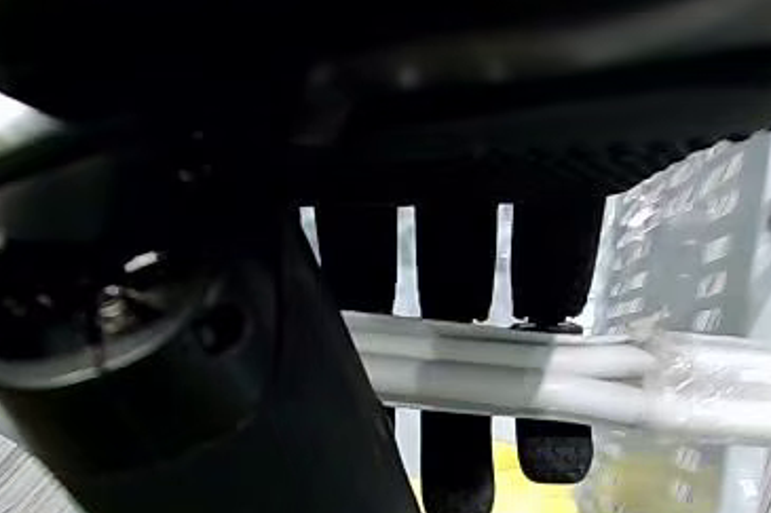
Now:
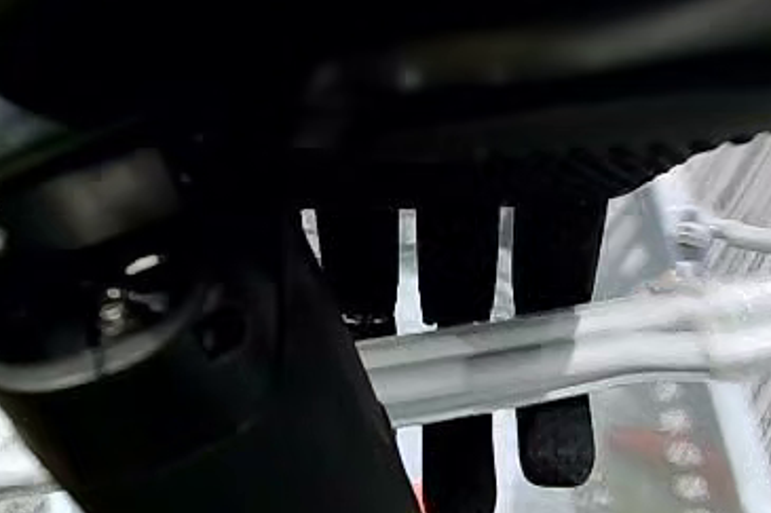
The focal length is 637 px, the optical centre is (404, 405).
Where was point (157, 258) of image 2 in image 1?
on the gripper
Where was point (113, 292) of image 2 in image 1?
on the gripper
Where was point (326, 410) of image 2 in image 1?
on the gripper
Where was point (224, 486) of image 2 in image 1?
on the gripper
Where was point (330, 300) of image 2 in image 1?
on the gripper
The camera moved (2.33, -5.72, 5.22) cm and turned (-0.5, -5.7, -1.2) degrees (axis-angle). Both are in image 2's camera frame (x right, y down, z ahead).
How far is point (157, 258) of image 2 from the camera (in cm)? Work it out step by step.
Match in image 1: it moves with the camera, so can't triangulate
Estimated depth ≈ 5.8 cm
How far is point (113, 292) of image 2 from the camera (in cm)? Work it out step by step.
Match in image 1: it moves with the camera, so can't triangulate
Estimated depth ≈ 5.8 cm
